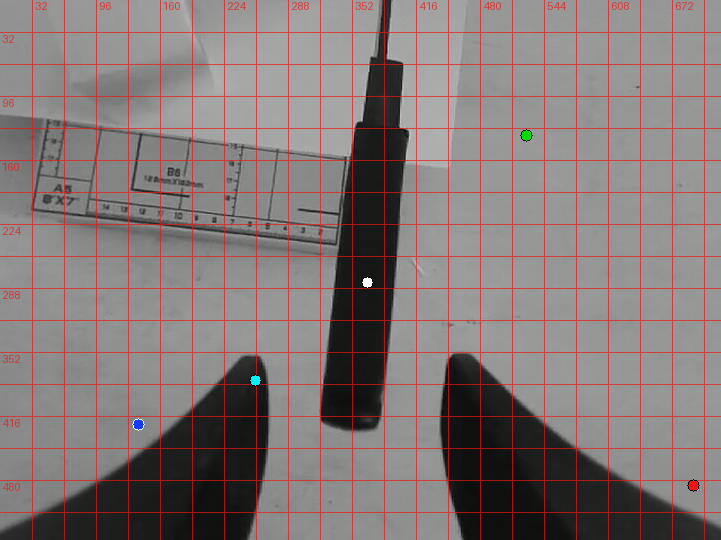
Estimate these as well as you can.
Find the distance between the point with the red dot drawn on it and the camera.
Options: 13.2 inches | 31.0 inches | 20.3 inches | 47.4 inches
13.2 inches
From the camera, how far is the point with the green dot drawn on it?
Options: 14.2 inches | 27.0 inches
14.2 inches
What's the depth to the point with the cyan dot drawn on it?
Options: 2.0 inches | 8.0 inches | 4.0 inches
4.0 inches
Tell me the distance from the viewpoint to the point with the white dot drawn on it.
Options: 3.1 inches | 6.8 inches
6.8 inches
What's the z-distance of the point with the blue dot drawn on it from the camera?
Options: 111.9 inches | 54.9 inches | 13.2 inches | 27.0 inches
13.2 inches
